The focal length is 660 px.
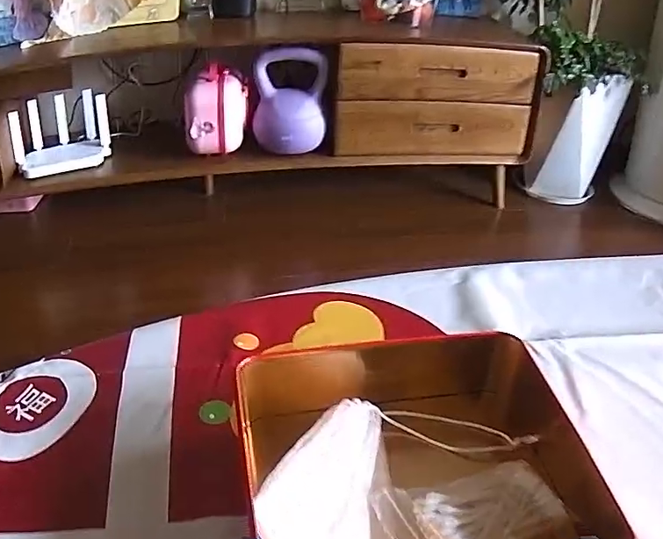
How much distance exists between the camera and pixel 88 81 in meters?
1.667

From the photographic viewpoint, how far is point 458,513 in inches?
13.20

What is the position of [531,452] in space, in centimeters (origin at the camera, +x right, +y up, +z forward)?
(12.7, -11.5, 39.2)

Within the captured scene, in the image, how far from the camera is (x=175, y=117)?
1825 mm

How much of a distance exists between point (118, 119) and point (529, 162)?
117.4 cm

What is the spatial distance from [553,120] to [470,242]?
42.8cm

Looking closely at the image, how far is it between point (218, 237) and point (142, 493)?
1287 millimetres

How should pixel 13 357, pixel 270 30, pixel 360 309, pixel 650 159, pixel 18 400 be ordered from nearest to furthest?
pixel 18 400 < pixel 360 309 < pixel 13 357 < pixel 270 30 < pixel 650 159

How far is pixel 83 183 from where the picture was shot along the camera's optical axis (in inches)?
63.39

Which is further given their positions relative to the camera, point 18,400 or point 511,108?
point 511,108

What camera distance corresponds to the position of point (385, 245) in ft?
5.316

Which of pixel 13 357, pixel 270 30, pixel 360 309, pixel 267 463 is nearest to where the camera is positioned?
pixel 267 463

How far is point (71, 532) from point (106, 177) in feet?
4.571

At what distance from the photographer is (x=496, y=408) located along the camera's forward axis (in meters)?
0.426

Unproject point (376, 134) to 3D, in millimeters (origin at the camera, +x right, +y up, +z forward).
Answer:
(106, 342, 1636)

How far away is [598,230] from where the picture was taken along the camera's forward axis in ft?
5.727

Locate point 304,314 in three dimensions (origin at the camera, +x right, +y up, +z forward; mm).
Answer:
(-22, -36, 534)

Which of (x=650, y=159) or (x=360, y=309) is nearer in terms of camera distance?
(x=360, y=309)

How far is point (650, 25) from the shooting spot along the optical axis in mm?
1701

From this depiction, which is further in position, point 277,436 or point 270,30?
point 270,30

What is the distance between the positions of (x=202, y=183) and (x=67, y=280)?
1.704ft

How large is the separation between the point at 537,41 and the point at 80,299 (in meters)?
1.308

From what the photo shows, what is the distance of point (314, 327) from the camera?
1.711 feet
